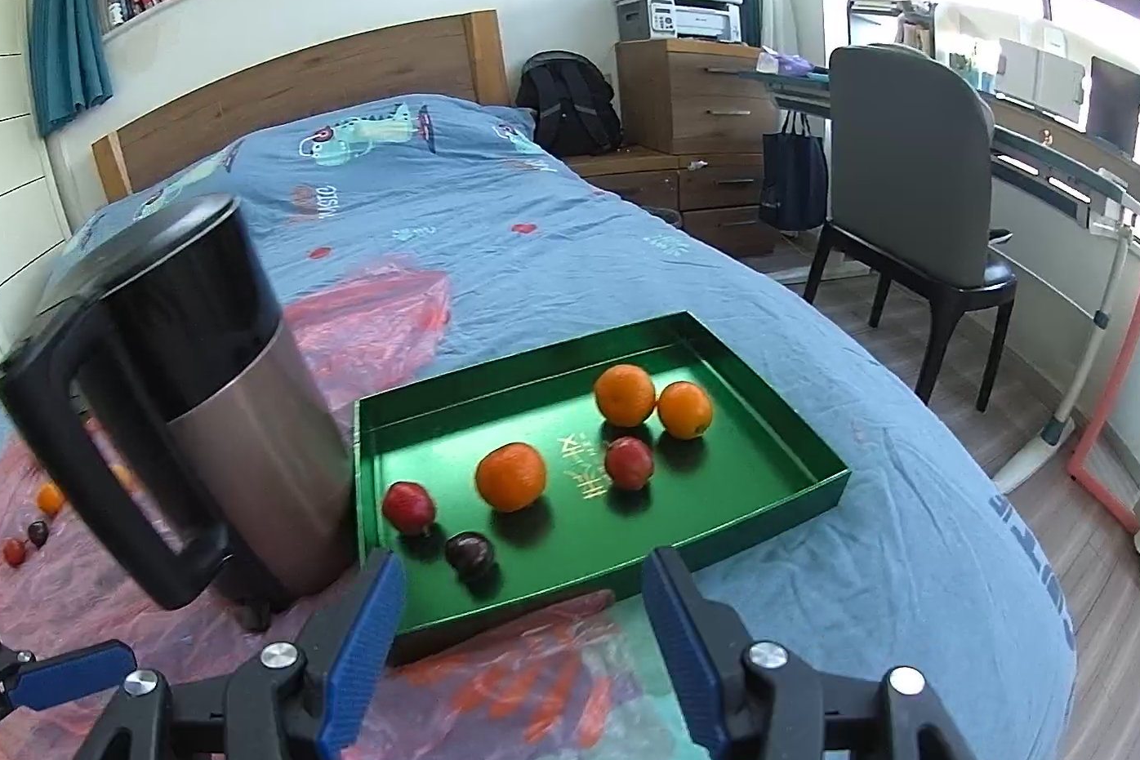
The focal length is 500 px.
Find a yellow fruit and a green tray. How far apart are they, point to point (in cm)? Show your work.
Yellow fruit: at (625, 392), depth ≈ 34.5 cm
Green tray: at (762, 473), depth ≈ 31.5 cm
Difference in the image plane ≈ 10.7 cm
Depth difference = 34.5 − 31.5 = 3.0 cm
Distance = √(difference in the image plane² + depth difference²) = √(10.7² + 3.0²) = 11.1 cm
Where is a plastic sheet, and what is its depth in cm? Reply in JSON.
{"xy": [485, 735], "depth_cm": 20.6}
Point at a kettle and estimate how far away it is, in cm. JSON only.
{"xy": [167, 329], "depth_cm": 17.8}
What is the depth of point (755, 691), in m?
0.069
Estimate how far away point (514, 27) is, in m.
1.382
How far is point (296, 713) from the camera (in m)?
0.066
